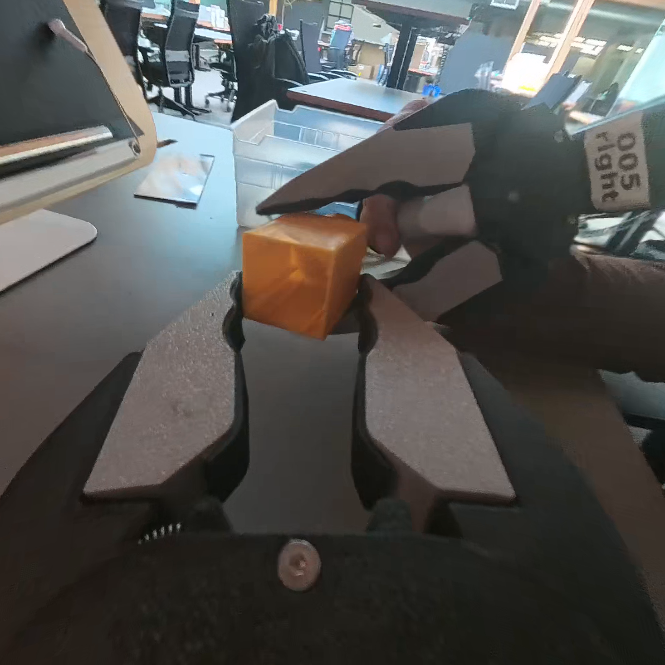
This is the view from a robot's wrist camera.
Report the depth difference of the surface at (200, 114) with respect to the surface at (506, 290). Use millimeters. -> around 3649 mm
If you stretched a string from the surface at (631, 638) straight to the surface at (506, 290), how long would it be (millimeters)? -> around 151 mm
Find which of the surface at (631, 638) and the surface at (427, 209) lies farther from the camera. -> the surface at (427, 209)
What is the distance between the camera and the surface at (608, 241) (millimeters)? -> around 2635 mm
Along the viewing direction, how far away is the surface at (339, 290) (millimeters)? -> around 118 mm
